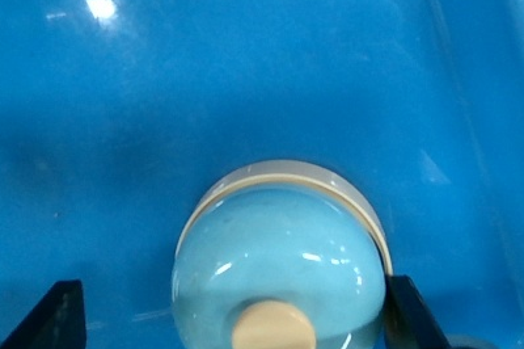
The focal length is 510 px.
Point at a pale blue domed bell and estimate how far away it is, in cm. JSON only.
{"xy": [278, 302], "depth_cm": 12.2}
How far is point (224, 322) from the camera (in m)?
0.127
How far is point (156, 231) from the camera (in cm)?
16.3
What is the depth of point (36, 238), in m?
0.169
